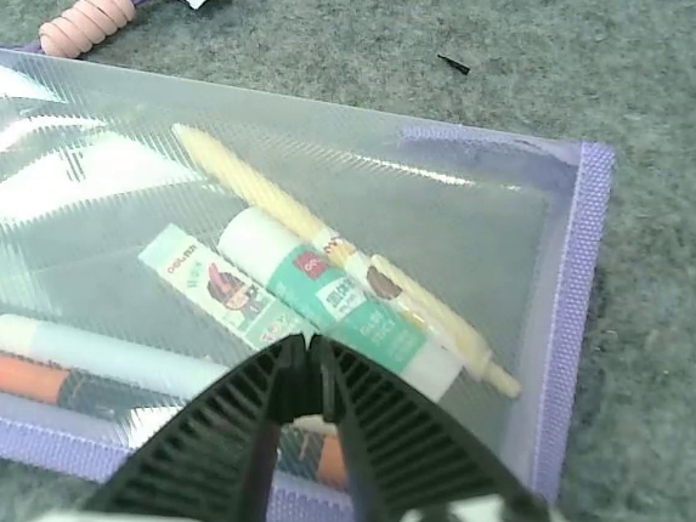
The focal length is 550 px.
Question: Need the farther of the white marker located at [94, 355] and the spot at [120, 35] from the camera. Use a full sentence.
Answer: As for the white marker located at [94, 355] and the spot at [120, 35], the farther away is the spot at [120, 35].

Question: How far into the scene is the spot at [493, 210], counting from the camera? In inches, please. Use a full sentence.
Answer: From the viewpoint of this photo, the spot at [493, 210] is 6 inches away.

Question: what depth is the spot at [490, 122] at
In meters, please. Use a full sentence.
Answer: The z-distance from the camera to the spot at [490, 122] is 0.17 meters.

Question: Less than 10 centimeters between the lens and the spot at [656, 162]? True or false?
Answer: false

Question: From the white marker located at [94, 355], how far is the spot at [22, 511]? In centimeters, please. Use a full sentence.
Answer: The estimated distance from the spot at [22, 511] to the white marker located at [94, 355] is 4 centimeters.

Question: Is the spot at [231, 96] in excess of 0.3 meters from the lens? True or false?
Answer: false

